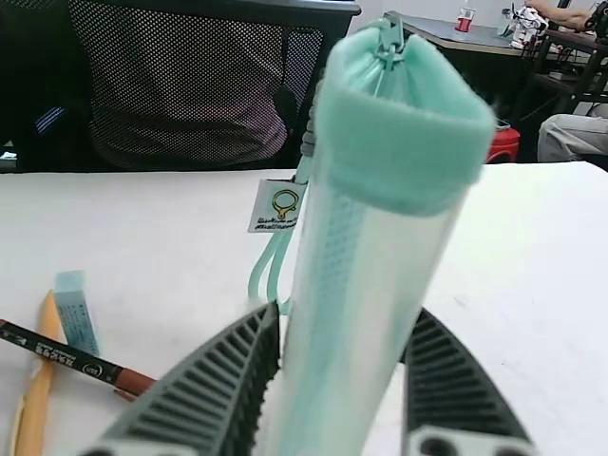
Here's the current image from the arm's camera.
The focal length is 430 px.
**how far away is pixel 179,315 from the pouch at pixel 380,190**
0.264 m.

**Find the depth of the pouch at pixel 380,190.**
0.081 m.

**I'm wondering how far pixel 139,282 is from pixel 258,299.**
0.096 m.

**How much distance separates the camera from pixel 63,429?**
0.240 m.

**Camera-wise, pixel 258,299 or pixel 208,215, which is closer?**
Pixel 258,299.

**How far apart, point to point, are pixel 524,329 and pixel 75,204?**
0.414 m.

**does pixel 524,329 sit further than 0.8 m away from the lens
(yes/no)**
No.

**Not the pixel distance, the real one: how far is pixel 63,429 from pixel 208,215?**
0.224 m.

